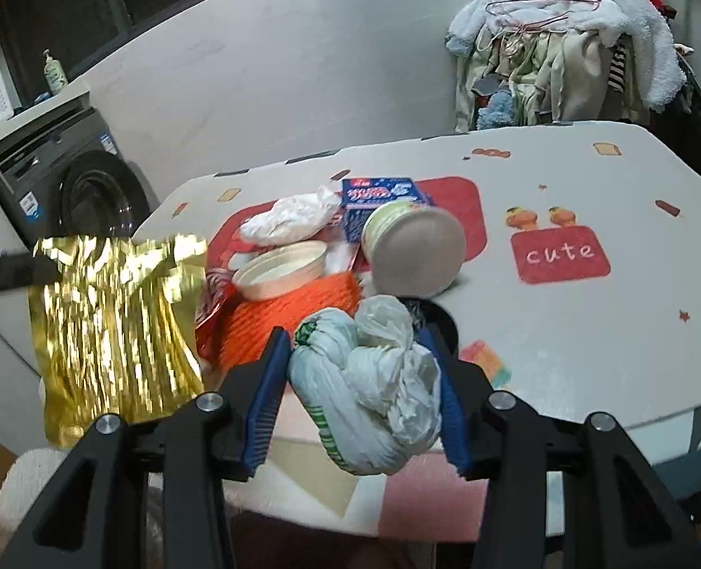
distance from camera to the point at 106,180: 106 cm
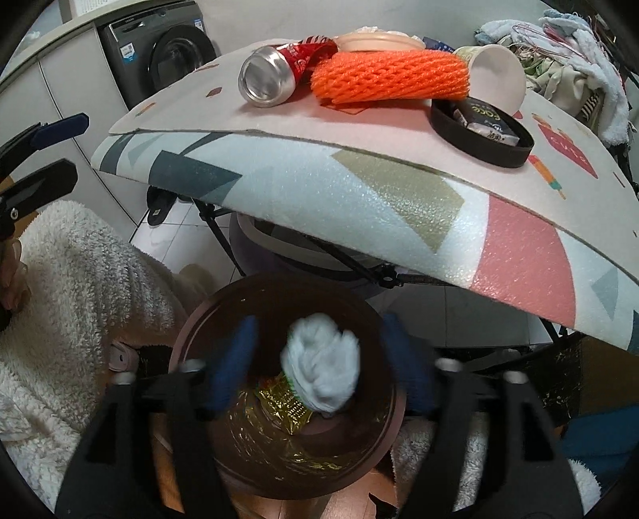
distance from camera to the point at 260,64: 15 cm
